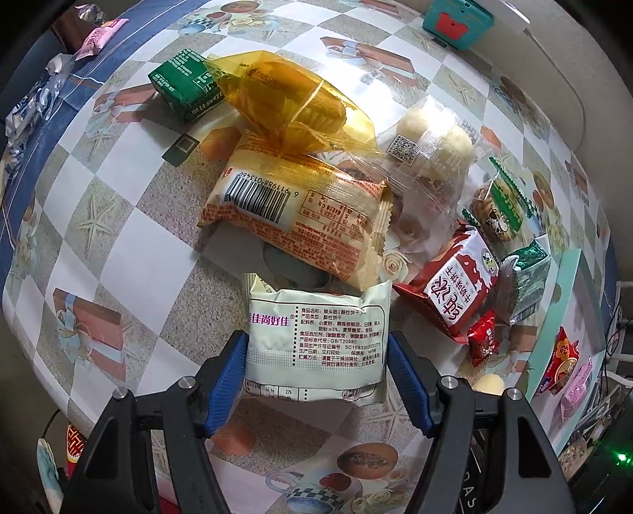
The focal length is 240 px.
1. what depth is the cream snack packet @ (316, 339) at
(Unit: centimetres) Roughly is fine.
About 10 centimetres from the camera.
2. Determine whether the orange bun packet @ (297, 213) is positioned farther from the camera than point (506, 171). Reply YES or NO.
NO
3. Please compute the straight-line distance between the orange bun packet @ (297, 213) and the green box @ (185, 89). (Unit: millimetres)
They're about 129 millimetres apart.
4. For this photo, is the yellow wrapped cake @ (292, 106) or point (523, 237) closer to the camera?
The yellow wrapped cake @ (292, 106), it seems.
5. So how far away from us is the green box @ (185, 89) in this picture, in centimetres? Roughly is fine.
Roughly 12 centimetres from the viewpoint.
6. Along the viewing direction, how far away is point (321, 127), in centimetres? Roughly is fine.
Its depth is about 11 centimetres.
